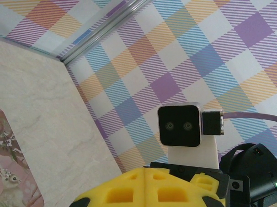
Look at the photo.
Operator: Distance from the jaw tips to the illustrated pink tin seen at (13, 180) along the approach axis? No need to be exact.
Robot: 11 cm
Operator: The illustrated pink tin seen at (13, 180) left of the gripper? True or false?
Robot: True
